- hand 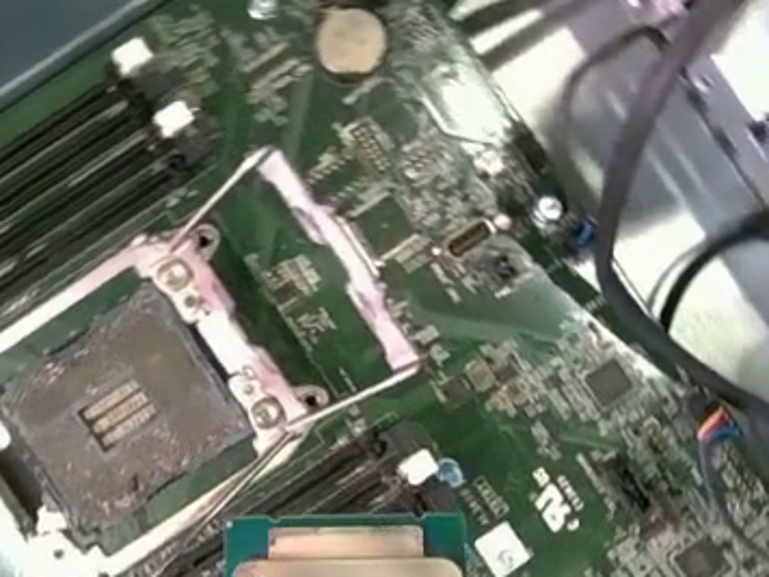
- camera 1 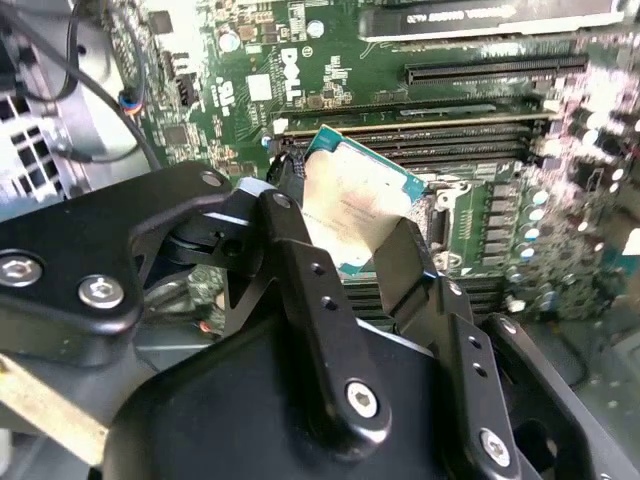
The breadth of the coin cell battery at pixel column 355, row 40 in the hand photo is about 2.1 cm.
